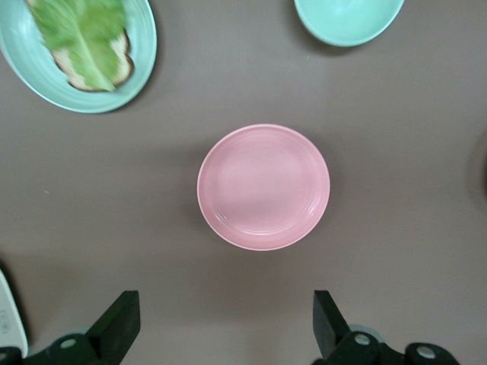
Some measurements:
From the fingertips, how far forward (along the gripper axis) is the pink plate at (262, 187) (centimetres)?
Still 29.8 cm.
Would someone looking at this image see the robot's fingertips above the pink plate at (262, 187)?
No.
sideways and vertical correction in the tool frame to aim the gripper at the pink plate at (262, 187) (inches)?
The gripper should go 1.4 in right and 1.3 in up.
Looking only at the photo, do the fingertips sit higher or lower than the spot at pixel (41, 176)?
In the photo, the fingertips appear lower than the spot at pixel (41, 176).
